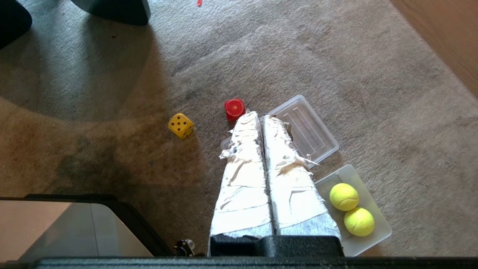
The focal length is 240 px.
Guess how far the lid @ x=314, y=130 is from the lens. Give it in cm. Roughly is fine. 66 cm.
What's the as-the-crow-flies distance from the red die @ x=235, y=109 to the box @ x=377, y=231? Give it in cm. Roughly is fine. 45 cm.
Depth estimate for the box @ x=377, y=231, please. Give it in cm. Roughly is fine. 56 cm.
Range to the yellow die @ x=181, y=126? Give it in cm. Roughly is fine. 61 cm.
